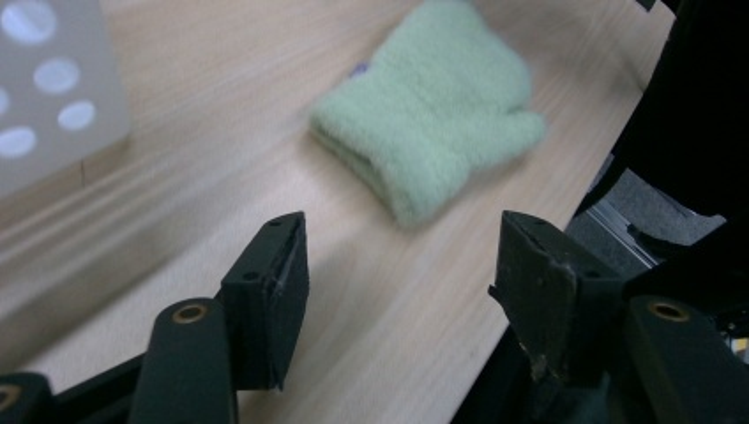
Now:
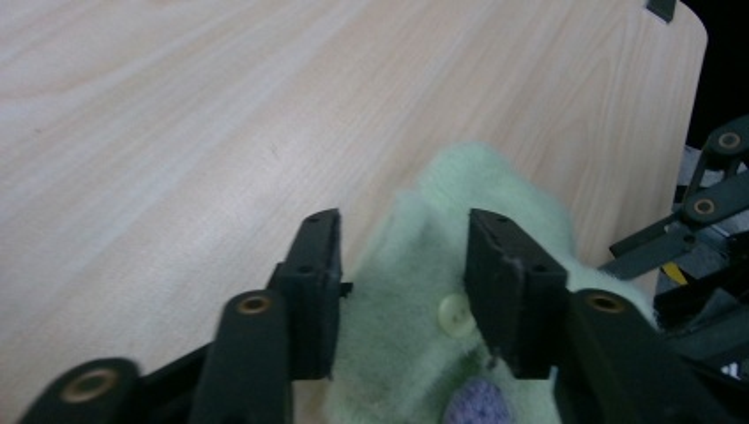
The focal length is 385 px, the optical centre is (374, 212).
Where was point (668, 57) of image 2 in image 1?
[643, 33]
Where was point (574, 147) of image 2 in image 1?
[548, 61]
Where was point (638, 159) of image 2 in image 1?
[602, 86]
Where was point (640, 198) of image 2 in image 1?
[598, 110]
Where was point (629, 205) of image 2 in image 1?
[588, 111]
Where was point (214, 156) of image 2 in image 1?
out of view
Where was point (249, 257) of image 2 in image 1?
[271, 36]
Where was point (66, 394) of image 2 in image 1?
on the gripper
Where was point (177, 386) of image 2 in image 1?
on the gripper
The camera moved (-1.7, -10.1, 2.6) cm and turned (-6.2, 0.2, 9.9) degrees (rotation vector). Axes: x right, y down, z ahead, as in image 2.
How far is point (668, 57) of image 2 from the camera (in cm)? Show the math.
In image 1: (643, 33)
Lens distortion: small
Without the rotation = (643, 33) rotated by (6.2, -0.2, -9.9) degrees = (618, -68)
Disparity in y = -68 - 57 = -125 px
Pixels from centre = -68 - 212 = -280 px
Depth = (focal length · move down - pixels from centre · move ahead) / disparity = (385 · (-10.1) - (-280) · 2.6) / (-125) = (-3888.5 - (-728)) / (-125) = -3160.5 / (-125) = 25.3 cm
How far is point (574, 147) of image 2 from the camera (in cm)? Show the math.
In image 1: (548, 61)
Lens distortion: small
Without the rotation = (548, 61) rotated by (6.2, -0.2, -9.9) degrees = (522, -19)
Disparity in y = -19 - 147 = -166 px
Pixels from centre = -19 - 212 = -231 px
Depth = (focal length · move down - pixels from centre · move ahead) / disparity = (385 · (-10.1) - (-231) · 2.6) / (-166) = (-3888.5 - (-600.6)) / (-166) = -3287.9 / (-166) = 19.8 cm
